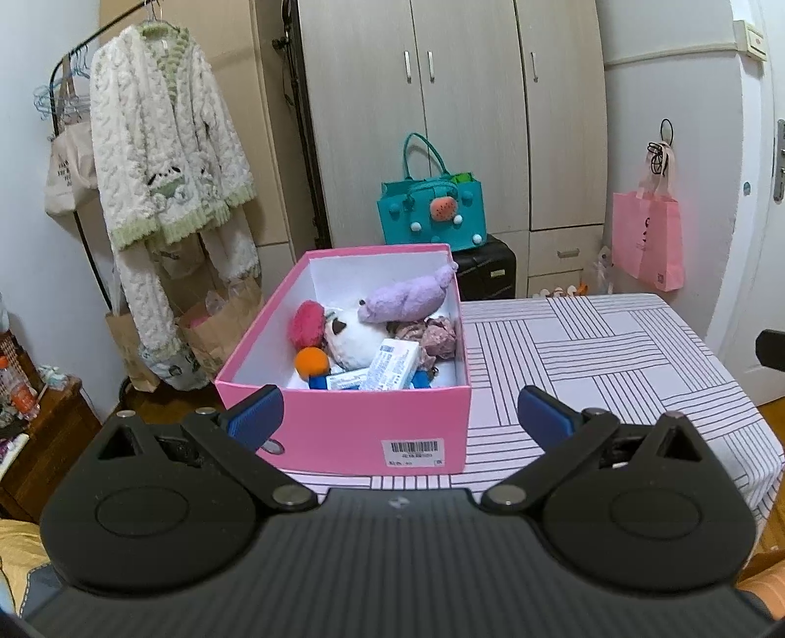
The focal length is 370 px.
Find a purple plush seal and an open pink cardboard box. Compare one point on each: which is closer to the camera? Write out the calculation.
Purple plush seal: pixel (409, 298), depth ≈ 39.9 cm
Open pink cardboard box: pixel (343, 432), depth ≈ 27.4 cm
Compare the depths: 27.4 < 39.9
Closer: open pink cardboard box
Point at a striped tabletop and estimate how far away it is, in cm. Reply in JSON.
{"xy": [588, 354], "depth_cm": 42.2}
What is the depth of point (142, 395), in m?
1.32
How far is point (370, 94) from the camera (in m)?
0.99
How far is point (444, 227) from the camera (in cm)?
101.8
